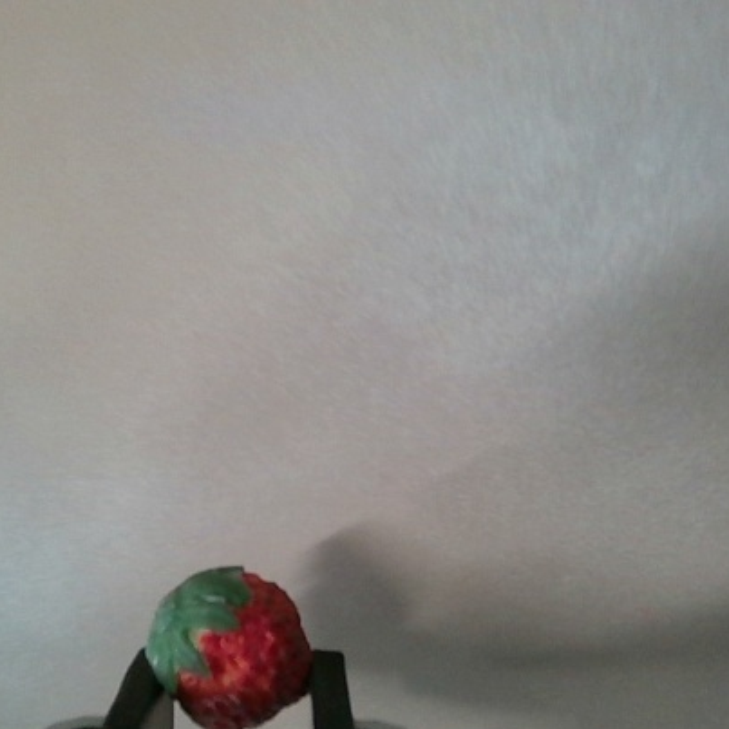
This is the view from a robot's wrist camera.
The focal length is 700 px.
**Question:** Can you tell whether the small red strawberry is broader than 7.4 cm? (yes/no)
**Answer:** no

